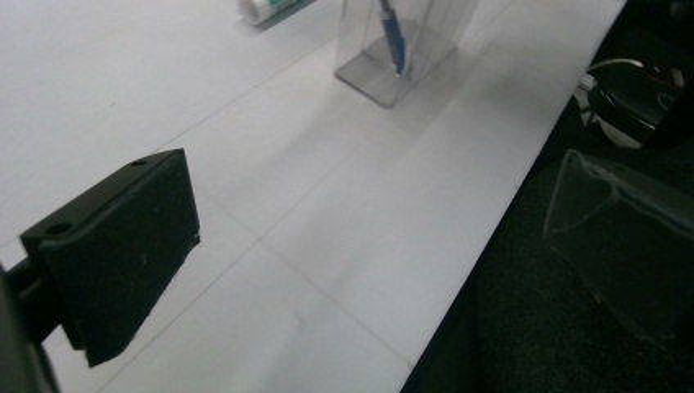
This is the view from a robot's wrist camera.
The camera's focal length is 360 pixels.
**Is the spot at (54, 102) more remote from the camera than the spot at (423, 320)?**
yep

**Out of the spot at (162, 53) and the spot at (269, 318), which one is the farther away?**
spot at (162, 53)

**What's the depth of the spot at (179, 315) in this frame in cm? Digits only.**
17.3

